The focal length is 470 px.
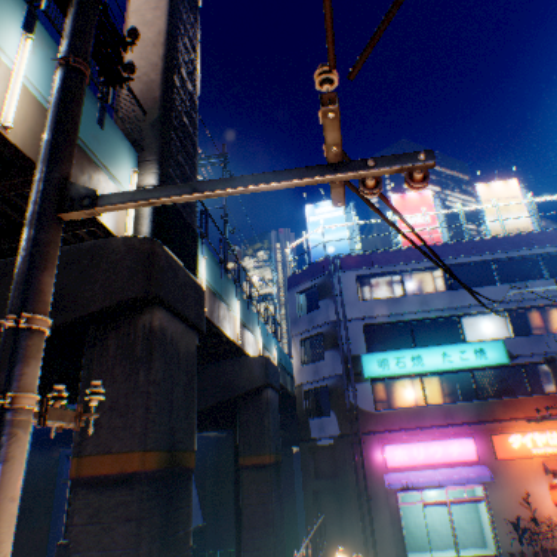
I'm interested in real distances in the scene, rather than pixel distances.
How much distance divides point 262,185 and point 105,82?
8.27 feet

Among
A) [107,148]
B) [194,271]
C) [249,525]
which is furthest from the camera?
[249,525]

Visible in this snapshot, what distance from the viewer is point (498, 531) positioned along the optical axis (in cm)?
2407

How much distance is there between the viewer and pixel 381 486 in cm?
2521

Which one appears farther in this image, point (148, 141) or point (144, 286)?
point (148, 141)

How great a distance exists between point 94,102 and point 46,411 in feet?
27.7

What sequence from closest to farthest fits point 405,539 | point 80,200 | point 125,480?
point 80,200 < point 125,480 < point 405,539

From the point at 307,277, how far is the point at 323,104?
28363 millimetres

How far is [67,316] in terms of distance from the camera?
32.3ft

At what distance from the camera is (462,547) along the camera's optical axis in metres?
26.8

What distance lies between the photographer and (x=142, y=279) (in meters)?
10.00

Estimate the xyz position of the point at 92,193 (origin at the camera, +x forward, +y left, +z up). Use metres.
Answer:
(2.81, 1.10, 0.53)

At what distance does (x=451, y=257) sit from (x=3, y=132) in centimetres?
2580

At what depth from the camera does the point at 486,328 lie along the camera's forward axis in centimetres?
2729

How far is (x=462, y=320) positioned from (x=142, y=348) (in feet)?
72.7

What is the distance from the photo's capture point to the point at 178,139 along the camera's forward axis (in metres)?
12.9

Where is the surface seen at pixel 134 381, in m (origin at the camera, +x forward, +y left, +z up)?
(9.77, 2.81, -1.92)

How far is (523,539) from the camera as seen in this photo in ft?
78.1

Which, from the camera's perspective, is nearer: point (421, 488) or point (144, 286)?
point (144, 286)

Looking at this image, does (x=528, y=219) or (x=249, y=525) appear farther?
(x=528, y=219)

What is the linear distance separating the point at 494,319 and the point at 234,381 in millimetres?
15258

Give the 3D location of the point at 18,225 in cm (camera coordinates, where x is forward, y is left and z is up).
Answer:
(1008, 544, 118)

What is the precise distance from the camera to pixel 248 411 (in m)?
22.9
